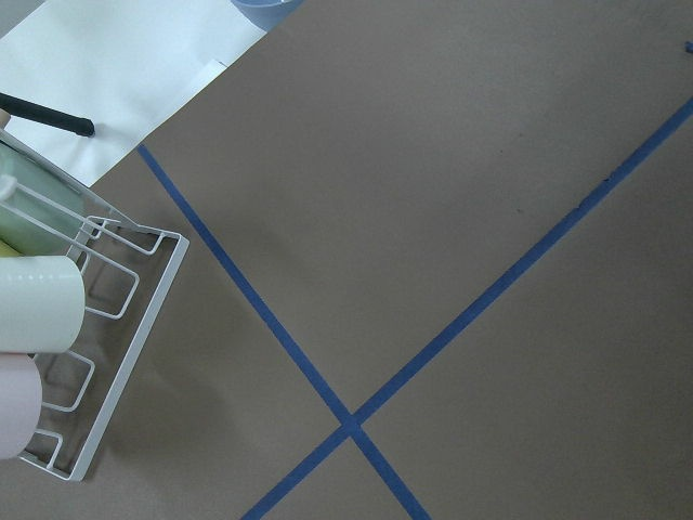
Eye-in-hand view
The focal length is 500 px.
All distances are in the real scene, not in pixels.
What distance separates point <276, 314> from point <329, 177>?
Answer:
13.6 cm
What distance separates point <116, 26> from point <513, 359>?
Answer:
87.5 cm
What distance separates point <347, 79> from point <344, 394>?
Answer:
31.2 cm
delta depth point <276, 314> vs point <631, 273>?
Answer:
7.4 cm
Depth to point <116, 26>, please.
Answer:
87.1 cm
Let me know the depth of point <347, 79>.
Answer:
50.7 cm
